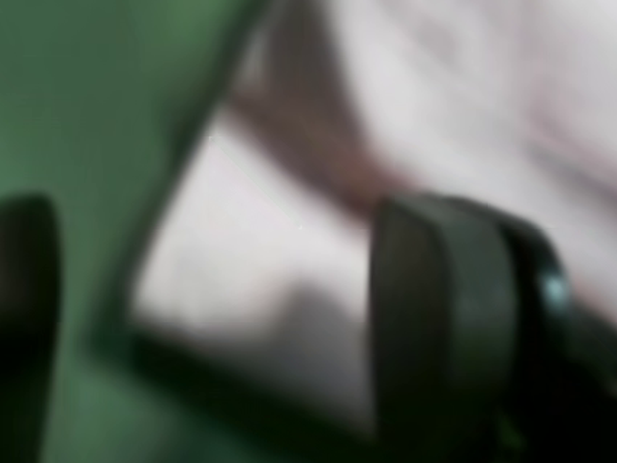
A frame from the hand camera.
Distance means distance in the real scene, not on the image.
The spot at pixel x=221, y=383 and the spot at pixel x=346, y=164: distance? No need to be exact. Tell me briefly.

~5 centimetres

Which one is more in the foreground, the spot at pixel x=346, y=164 or the spot at pixel x=42, y=270? Tell me briefly.

The spot at pixel x=42, y=270 is nearer the lens.

the spot at pixel x=340, y=251 further from lens than the spot at pixel x=500, y=266

yep

Identify whichever of the spot at pixel x=221, y=383 and the spot at pixel x=16, y=421 lies farther from the camera. Tell me briefly.

The spot at pixel x=221, y=383 is more distant.

Can you tell how far the spot at pixel x=330, y=431 is from the camera? No need to be exact. Tell me briefly.

About 14 centimetres from the camera.

What's the straight distance from the spot at pixel x=16, y=421 over to the spot at pixel x=340, y=251? No need to be exact. Tell me briefly.

Looks like 7 centimetres.

